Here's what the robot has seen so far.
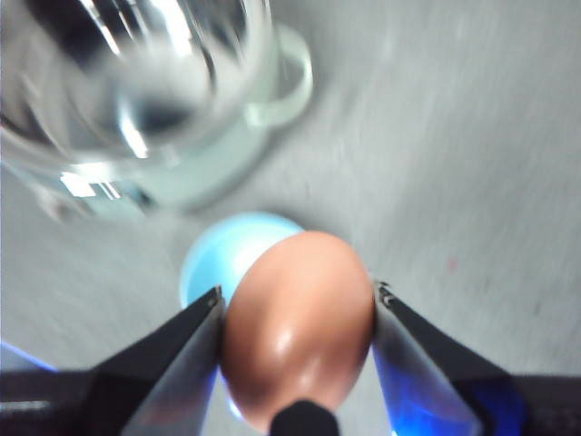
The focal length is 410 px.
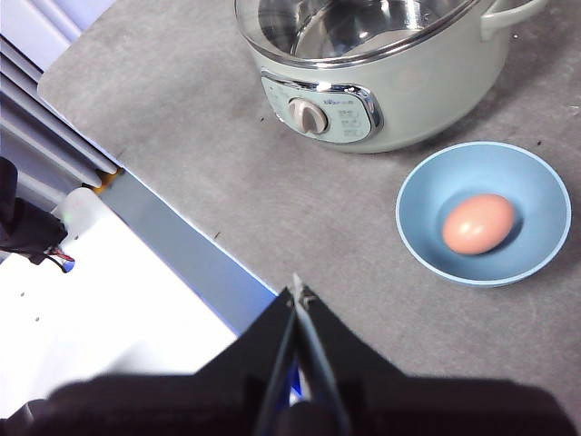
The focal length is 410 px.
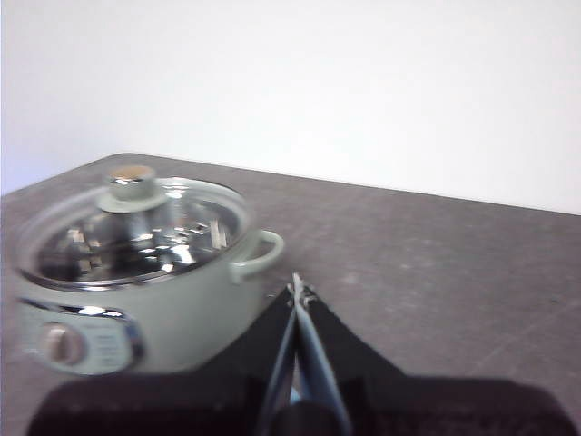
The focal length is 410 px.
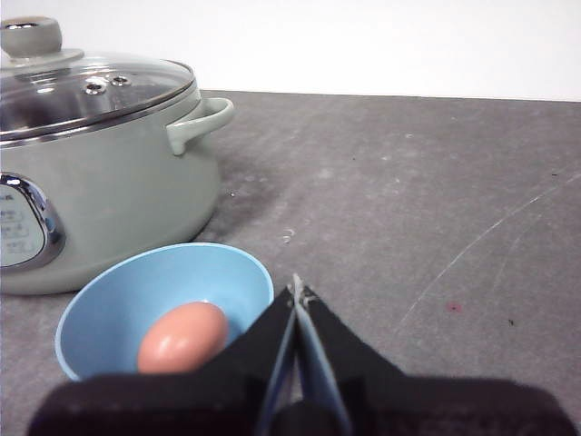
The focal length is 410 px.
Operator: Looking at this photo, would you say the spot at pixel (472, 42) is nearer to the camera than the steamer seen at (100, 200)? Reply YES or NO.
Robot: NO.
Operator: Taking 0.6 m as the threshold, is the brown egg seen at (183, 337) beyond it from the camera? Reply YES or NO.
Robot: NO.
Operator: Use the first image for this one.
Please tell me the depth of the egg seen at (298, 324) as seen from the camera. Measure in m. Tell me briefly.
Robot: 0.104 m.
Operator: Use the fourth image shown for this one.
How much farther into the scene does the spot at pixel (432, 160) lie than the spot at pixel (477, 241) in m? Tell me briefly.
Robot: It's 0.147 m farther away.
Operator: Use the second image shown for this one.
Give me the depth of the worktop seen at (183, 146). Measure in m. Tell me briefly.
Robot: The worktop seen at (183, 146) sits about 0.533 m away.
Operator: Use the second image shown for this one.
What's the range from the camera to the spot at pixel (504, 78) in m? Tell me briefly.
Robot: It's about 0.416 m away.
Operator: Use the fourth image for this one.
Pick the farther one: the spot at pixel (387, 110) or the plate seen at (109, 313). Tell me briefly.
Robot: The spot at pixel (387, 110) is further.
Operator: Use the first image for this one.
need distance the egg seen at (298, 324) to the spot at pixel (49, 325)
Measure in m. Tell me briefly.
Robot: 0.357 m or so.
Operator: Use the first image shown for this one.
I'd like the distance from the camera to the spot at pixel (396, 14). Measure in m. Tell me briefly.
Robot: It's 0.450 m away.
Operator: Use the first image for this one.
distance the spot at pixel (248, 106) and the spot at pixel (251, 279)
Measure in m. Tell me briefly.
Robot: It comes to 0.196 m.
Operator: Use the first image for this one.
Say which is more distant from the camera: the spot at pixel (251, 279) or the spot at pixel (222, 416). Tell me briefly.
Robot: It's the spot at pixel (222, 416).
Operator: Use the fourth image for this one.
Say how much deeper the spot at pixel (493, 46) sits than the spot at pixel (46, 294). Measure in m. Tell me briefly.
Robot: My estimate is 0.343 m.
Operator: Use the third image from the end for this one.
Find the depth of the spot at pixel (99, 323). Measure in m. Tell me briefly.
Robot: Approximately 0.455 m.
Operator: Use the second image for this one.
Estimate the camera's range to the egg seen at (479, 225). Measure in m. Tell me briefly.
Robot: Roughly 0.322 m from the viewpoint.
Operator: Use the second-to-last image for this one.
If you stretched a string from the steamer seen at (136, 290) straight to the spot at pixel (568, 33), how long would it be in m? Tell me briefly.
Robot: Approximately 0.696 m.
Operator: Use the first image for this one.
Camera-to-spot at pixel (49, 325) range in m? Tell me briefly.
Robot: Roughly 0.372 m.
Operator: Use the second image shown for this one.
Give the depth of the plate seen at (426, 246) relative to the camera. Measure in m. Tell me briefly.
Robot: Around 0.341 m.
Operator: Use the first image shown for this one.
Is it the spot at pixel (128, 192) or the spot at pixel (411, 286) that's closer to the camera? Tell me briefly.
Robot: The spot at pixel (128, 192) is the nearer one.
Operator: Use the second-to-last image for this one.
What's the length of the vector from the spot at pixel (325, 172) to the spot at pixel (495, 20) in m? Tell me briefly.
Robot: Somewhere around 0.412 m.
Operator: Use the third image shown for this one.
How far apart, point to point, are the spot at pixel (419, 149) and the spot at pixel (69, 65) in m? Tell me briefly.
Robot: They're about 0.868 m apart.
